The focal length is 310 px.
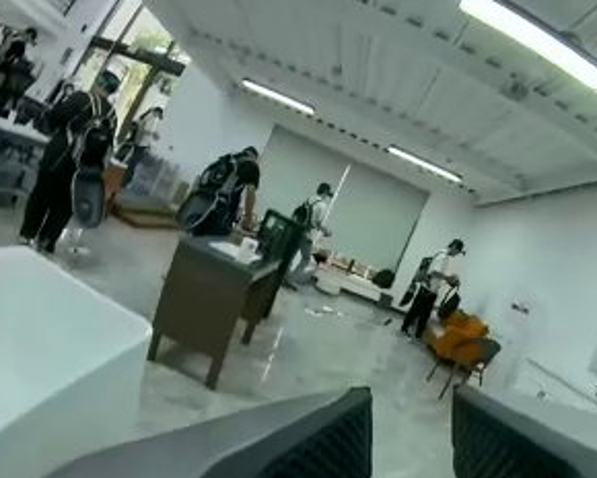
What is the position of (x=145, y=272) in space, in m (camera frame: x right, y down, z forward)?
(-1.549, 0.335, 3.220)

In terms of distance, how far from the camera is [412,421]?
6.768 ft

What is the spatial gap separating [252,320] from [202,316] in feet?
2.72

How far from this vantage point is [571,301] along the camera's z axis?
2201mm

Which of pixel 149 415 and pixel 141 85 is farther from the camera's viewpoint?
pixel 141 85

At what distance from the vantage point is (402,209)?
175.28 inches

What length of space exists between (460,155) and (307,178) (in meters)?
2.28

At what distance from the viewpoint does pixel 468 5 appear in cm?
127.5

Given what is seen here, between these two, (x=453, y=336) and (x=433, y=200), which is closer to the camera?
(x=453, y=336)

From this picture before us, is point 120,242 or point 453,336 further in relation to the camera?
point 120,242

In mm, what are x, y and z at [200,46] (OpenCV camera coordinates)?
(-1572, -2733, 4306)

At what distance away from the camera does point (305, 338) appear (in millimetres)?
3143

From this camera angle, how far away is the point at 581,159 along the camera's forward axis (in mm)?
2322

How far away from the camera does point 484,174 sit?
364.3 cm

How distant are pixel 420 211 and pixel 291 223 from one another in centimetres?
236.7

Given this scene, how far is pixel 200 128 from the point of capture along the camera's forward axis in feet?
16.95

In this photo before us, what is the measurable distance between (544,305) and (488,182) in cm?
206.7

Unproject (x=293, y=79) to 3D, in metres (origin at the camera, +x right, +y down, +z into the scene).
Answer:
(-0.167, -2.191, 4.148)

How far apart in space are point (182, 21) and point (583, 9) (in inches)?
184.78

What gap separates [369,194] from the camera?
458.4 centimetres

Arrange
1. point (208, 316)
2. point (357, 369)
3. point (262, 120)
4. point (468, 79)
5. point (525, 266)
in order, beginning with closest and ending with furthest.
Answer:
point (208, 316), point (468, 79), point (357, 369), point (525, 266), point (262, 120)

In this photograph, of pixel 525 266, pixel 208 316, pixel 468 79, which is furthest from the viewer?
pixel 525 266

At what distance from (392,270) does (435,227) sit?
941 millimetres
